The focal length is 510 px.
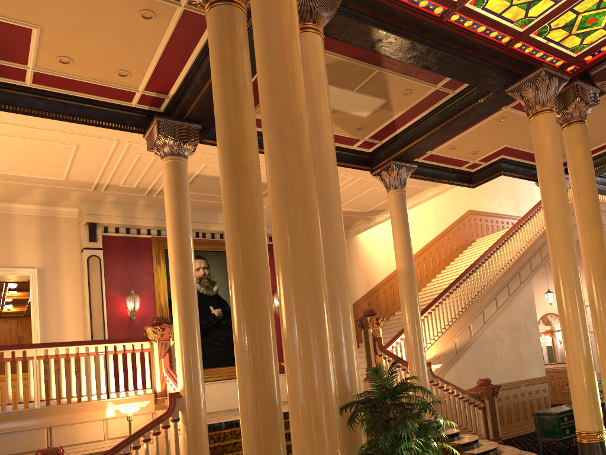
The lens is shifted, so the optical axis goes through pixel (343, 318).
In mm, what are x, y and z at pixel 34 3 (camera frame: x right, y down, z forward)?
(-3233, -3245, 5299)

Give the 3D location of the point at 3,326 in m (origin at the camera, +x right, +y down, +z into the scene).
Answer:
(-9.73, 0.20, 14.71)

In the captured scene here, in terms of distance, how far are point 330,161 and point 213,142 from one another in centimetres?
412

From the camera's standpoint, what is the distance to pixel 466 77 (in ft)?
23.3

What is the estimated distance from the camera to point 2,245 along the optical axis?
10.4m

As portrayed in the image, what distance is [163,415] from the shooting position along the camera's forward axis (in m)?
6.84

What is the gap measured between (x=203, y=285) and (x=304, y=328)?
9543mm

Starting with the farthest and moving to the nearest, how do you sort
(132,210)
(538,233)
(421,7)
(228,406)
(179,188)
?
1. (538,233)
2. (228,406)
3. (132,210)
4. (179,188)
5. (421,7)

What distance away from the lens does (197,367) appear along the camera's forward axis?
706cm

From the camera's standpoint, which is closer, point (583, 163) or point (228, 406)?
point (583, 163)

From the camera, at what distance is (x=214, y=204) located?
1202 cm

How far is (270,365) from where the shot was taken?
4.16m

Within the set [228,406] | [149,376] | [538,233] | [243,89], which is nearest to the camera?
[243,89]

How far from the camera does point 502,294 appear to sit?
13.3m

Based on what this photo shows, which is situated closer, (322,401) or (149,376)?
(322,401)

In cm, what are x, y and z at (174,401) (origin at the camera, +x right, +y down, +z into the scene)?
(-225, 110, 690)

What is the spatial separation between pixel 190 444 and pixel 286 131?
4727 mm

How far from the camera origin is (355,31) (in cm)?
586

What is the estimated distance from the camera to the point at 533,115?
287 inches

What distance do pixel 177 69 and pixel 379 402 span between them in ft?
17.4

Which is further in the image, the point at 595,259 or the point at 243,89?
the point at 595,259

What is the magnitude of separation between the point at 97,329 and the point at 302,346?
8891 mm

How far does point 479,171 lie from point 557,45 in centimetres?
440
